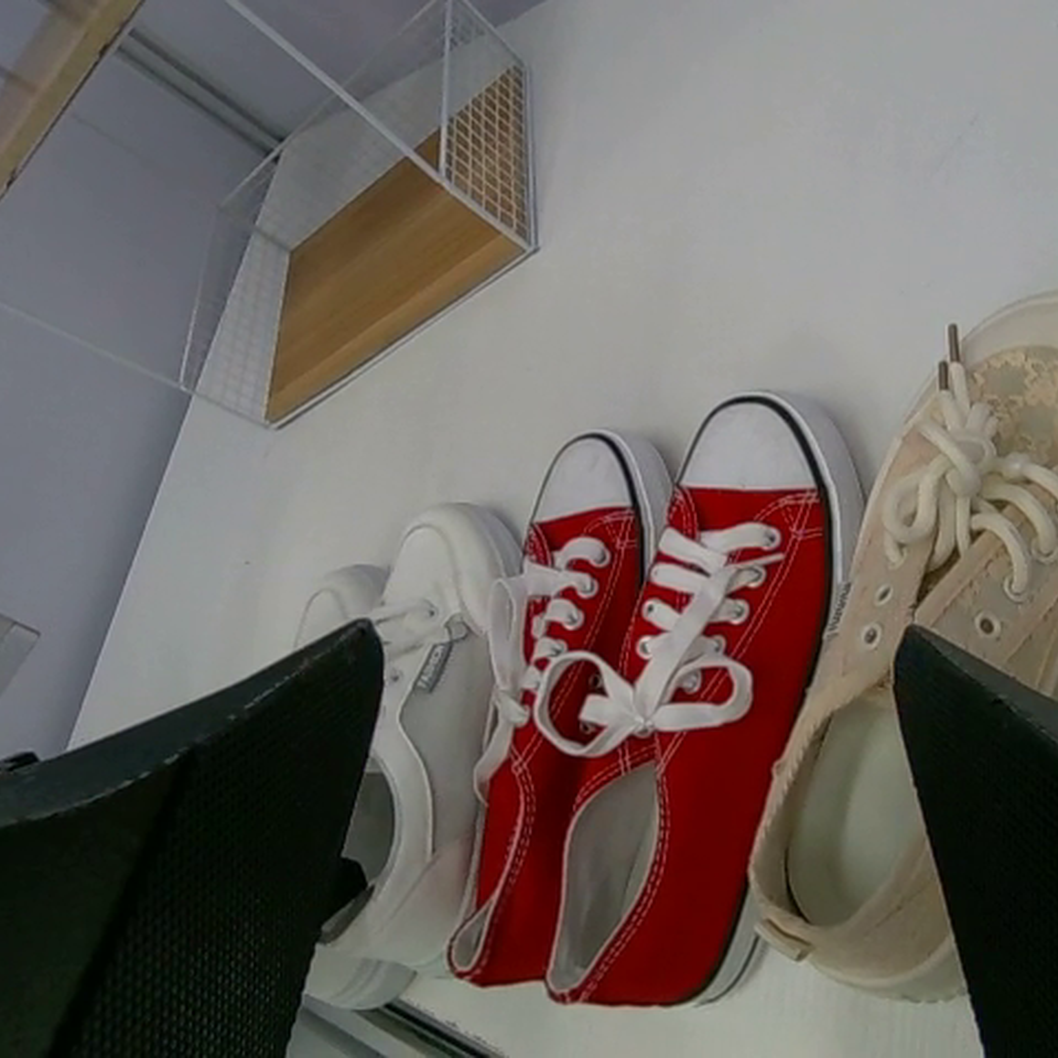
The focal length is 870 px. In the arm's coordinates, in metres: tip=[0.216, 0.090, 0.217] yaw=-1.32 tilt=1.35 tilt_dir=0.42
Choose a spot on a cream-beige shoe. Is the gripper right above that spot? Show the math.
Cream-beige shoe: pixel (1032, 490)
Where the gripper would land: (1000, 775)
Gap right in the picture ≈ 0.040 m
Gap up in the picture ≈ 0.072 m
Picture right, in the arm's axes = (cos(yaw), sin(yaw)) = (cos(-1.32), sin(-1.32)) = (0.248, -0.969)
Picture up, in the arm's axes = (-sin(yaw), cos(yaw)) = (0.969, 0.248)
Move = gap right × picture right + gap up × picture up = 0.040 × (0.248, -0.969) + 0.072 × (0.969, 0.248) = (0.080, -0.021) m
Target = tip + move = (0.216, 0.090) + (0.080, -0.021) = (0.296, 0.069) m
Distance to move = √(0.080² + (-0.021)²) = 0.083 m
Lined up (within 0.02 m)? 0.083 ≥ 0.02, so no
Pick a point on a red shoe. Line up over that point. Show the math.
Red shoe: pixel (688, 728)
Where the gripper would land: (1000, 775)
Gap right in the picture ≈ -0.089 m
Gap up in the picture ≈ 0.017 m
Picture right, in the arm's axes = (cos(yaw), sin(yaw)) = (cos(-1.32), sin(-1.32)) = (0.248, -0.969)
Picture up, in the arm's axes = (-sin(yaw), cos(yaw)) = (0.969, 0.248)
Move = gap right × picture right + gap up × picture up = -0.089 × (0.248, -0.969) + 0.017 × (0.969, 0.248) = (-0.006, 0.090) m
Target = tip + move = (0.216, 0.090) + (-0.006, 0.090) = (0.210, 0.180) m
Distance to move = √((-0.006)² + 0.090²) = 0.090 m
Lined up already (within 0.02 m)? 0.090 ≥ 0.02, so no
